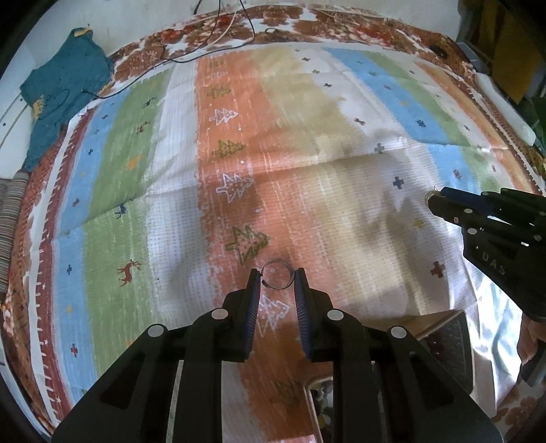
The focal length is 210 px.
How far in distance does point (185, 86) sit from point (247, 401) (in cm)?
47.6

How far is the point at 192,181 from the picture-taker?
224mm

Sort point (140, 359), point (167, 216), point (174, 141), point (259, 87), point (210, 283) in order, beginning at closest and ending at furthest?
point (140, 359)
point (210, 283)
point (167, 216)
point (174, 141)
point (259, 87)

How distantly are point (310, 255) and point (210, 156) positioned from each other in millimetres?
166

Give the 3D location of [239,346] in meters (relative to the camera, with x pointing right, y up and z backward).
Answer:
(-0.013, -0.043, -0.065)

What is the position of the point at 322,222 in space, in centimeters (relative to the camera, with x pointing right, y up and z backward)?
(4.6, 0.2, -20.9)

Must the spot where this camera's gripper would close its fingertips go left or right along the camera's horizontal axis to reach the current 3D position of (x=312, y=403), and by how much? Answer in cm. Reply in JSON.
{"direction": "right", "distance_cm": 2.2}

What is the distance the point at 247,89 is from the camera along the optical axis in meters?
0.30

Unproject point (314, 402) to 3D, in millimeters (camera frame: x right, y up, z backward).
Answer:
(33, -155, -132)

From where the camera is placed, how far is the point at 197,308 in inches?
6.66

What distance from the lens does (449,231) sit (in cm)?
20.0

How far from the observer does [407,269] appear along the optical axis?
7.39 inches

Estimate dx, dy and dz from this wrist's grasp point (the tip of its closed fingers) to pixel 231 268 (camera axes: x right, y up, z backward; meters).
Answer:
(-0.041, -0.005, -0.057)

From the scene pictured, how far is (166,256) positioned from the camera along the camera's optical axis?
189 mm

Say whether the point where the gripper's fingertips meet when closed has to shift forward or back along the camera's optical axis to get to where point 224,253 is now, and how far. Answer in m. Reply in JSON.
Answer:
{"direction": "forward", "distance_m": 0.062}

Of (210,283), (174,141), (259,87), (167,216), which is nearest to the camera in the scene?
(210,283)

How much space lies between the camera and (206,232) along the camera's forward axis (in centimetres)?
20.1

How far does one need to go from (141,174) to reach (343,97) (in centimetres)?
33.0

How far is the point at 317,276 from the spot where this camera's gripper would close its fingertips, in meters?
0.07

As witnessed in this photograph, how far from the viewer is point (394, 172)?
22.9cm

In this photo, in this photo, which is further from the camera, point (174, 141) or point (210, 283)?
point (174, 141)

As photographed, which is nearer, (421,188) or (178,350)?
(178,350)

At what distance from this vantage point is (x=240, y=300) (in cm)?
9.2

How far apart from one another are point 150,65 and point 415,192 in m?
0.69

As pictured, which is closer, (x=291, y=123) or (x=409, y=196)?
(x=409, y=196)

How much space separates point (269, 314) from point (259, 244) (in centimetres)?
6.6

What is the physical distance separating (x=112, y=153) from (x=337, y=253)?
1.192 ft
